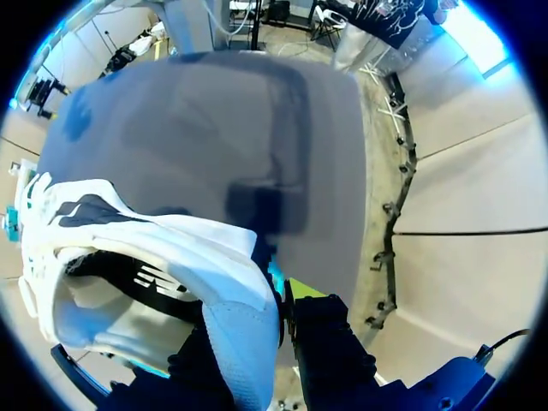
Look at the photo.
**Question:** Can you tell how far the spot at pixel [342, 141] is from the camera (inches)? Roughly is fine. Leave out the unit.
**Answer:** 18

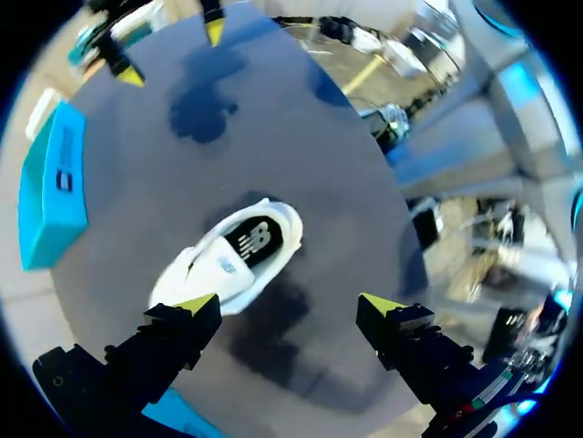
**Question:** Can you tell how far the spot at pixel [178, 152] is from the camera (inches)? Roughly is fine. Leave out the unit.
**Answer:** 11

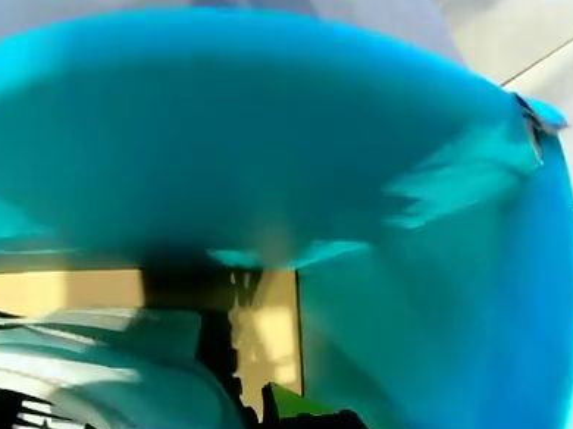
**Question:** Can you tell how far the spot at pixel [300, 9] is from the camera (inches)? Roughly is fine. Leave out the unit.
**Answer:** 9

